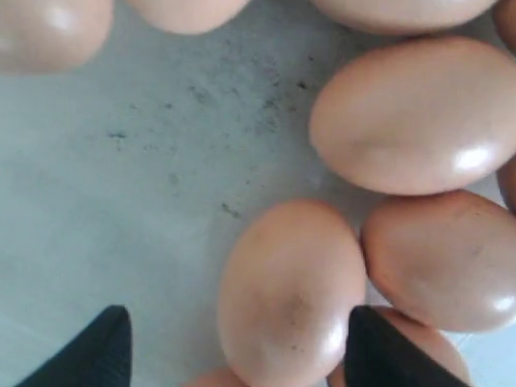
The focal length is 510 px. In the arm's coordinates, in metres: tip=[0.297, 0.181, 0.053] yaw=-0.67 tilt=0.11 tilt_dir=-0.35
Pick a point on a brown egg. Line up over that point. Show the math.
Brown egg: pixel (293, 285)
Where the gripper would land: (238, 309)
Offset right in the picture ~ 0.015 m
Offset up in the picture ~ 0.005 m
Picture right, in the arm's axes = (cos(yaw), sin(yaw)) = (cos(-0.67), sin(-0.67)) = (0.784, -0.621)
Picture up, in the arm's axes = (-sin(yaw), cos(yaw)) = (0.621, 0.784)
Move = offset right * picture right + offset up * picture up = 0.015 * (0.784, -0.621) + 0.005 * (0.621, 0.784) = (0.015, -0.005) m
Target = tip + move = (0.297, 0.181) + (0.015, -0.005) = (0.312, 0.176) m
Length of the move = sqrt(0.015**2 + (-0.005)**2) = 0.016 m
Lined up already (within 0.02 m)? 0.016 < 0.02, so yes
